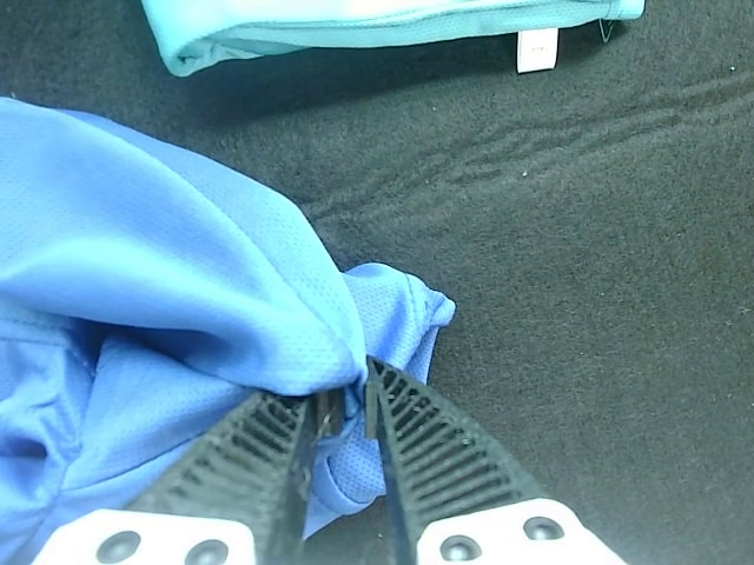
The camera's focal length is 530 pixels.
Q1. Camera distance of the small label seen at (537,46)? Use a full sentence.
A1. The small label seen at (537,46) sits 190mm from the camera.

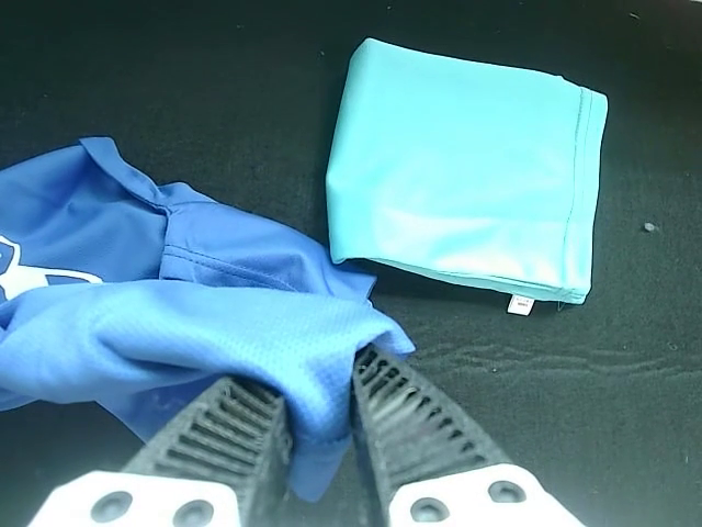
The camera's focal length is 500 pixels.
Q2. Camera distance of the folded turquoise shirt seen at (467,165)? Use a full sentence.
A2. The folded turquoise shirt seen at (467,165) sits 310mm from the camera.

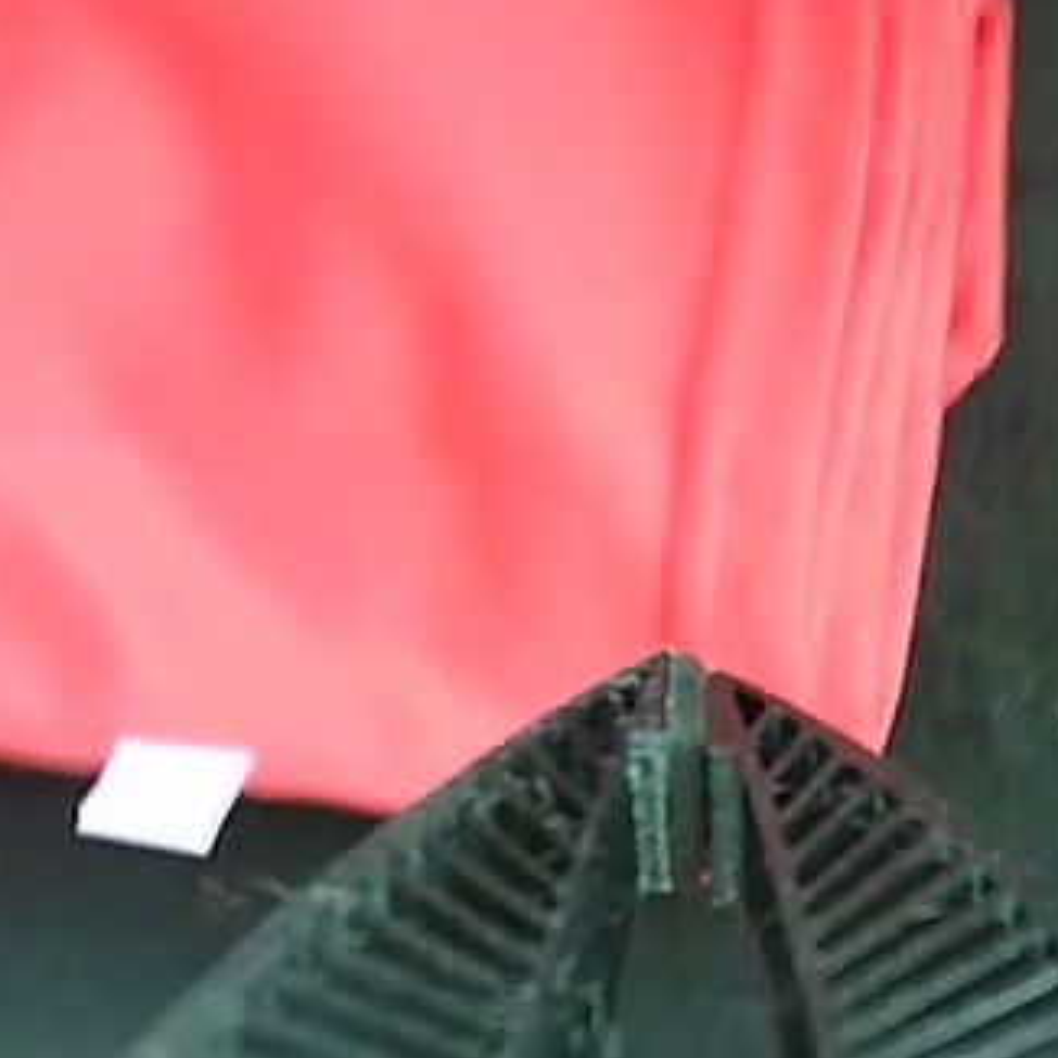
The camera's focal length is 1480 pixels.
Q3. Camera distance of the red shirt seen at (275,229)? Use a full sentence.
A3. The red shirt seen at (275,229) sits 215mm from the camera.

